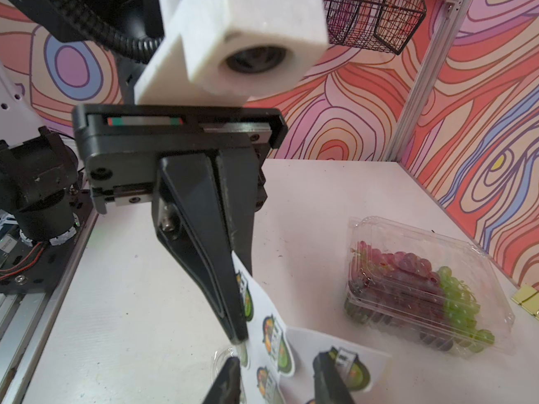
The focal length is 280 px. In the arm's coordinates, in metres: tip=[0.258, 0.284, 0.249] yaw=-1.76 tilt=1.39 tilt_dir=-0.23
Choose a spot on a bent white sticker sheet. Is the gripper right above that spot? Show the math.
Bent white sticker sheet: pixel (296, 345)
Spot straight below the gripper: (271, 396)
Gap right in the image ≈ 0.004 m
Gap up in the image ≈ 0.006 m
Image right, in the arm's axes = (cos(yaw), sin(yaw)) = (cos(-1.76), sin(-1.76)) = (-0.188, -0.982)
Image up, in the arm's axes = (-sin(yaw), cos(yaw)) = (0.982, -0.188)
Move = gap right × image right + gap up × image up = 0.004 × (-0.188, -0.982) + 0.006 × (0.982, -0.188) = (0.005, -0.005) m
New position = tip + move = (0.258, 0.284) + (0.005, -0.005) = (0.263, 0.279) m
Distance to move = √(0.005² + (-0.005)²) = 0.007 m
Lined up (within 0.02 m)? 0.007 < 0.02, so yes
